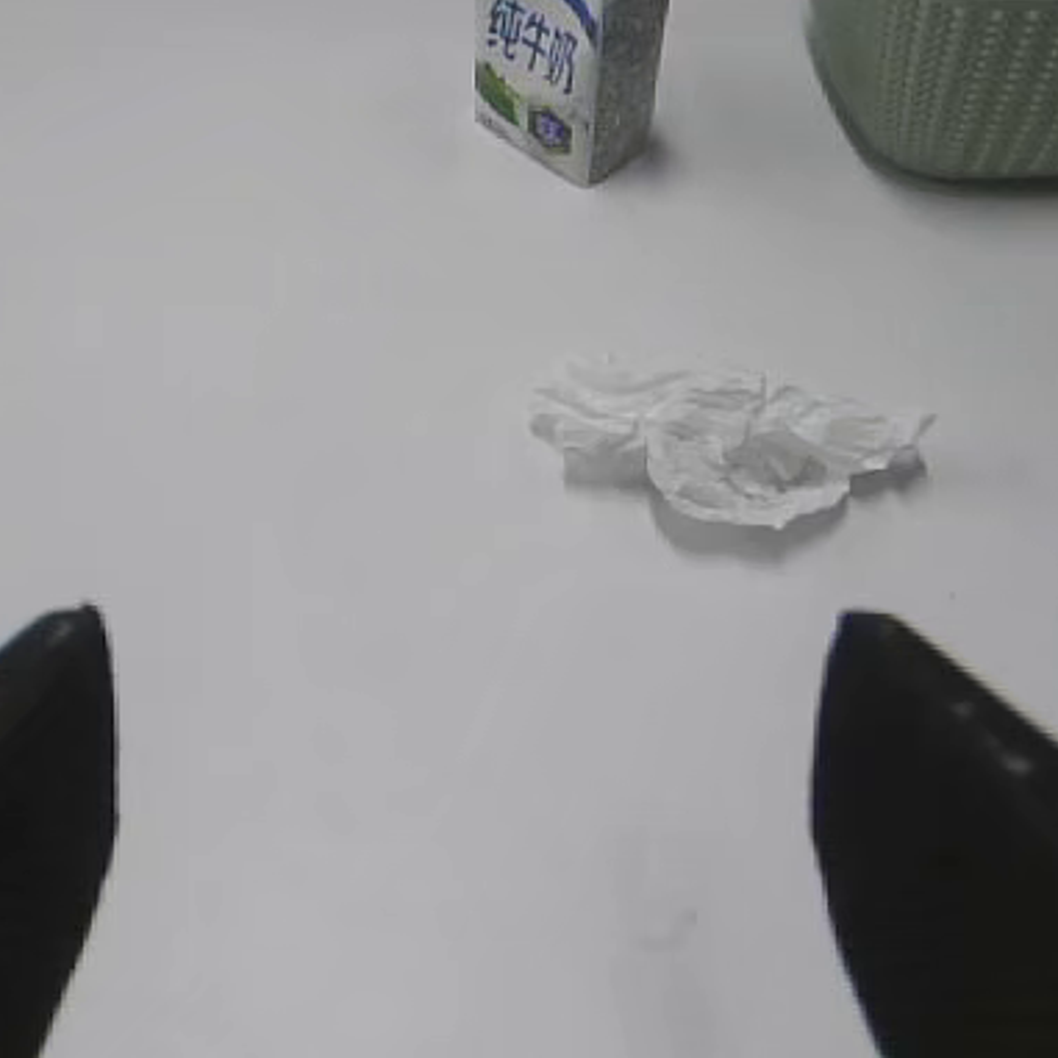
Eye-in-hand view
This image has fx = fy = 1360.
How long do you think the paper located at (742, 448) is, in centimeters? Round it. 11
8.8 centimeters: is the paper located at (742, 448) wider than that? no
